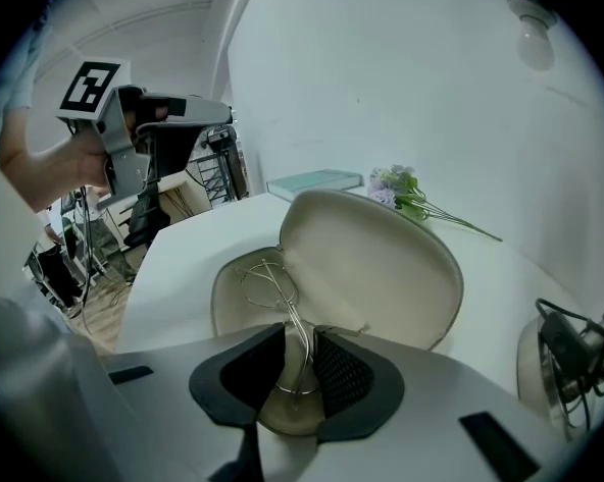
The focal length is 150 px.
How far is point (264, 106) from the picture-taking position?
77.0 centimetres

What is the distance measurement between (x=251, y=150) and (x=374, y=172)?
138.3 centimetres

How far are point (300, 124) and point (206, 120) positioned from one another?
1.945 feet

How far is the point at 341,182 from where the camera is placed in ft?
1.359

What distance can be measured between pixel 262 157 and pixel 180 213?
2.136 m

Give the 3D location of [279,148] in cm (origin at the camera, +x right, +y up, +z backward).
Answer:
(-13.1, 54.0, -82.0)

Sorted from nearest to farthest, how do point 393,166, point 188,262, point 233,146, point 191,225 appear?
point 393,166 → point 188,262 → point 191,225 → point 233,146

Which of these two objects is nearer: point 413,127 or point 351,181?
point 413,127

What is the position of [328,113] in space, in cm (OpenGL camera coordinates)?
(8.9, 43.5, -44.1)

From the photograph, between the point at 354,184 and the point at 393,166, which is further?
the point at 354,184

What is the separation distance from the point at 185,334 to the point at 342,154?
0.582 m

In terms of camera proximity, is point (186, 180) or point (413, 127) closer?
point (413, 127)

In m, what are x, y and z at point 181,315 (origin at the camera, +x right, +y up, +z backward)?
(-0.147, -0.089, -0.147)

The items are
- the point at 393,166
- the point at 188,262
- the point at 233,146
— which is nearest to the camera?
the point at 393,166

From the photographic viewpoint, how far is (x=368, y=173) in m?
0.418

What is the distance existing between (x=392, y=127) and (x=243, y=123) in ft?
4.687

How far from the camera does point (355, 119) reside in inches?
14.62

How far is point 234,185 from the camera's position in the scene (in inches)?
44.20

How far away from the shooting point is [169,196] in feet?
6.572

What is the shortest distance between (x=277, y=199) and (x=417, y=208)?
12.95 inches

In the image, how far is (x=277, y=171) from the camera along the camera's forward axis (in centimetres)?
96.3

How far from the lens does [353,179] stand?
42.9 cm

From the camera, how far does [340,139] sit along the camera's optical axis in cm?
44.9
